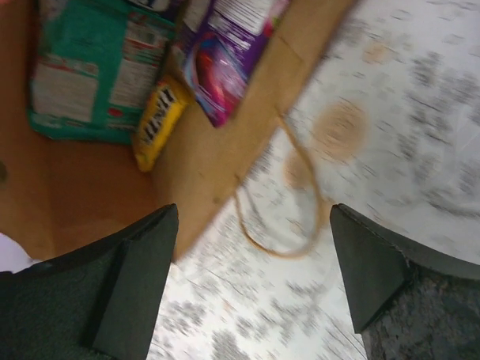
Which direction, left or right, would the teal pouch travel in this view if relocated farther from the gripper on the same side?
left
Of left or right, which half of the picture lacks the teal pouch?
right
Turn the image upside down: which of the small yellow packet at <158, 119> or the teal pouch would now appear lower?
the teal pouch
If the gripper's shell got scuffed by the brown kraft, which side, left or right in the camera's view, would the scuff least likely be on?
right
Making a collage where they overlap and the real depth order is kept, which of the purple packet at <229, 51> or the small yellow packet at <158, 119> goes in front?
the purple packet
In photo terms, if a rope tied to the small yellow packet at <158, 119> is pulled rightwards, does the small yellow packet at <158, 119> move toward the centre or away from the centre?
toward the centre
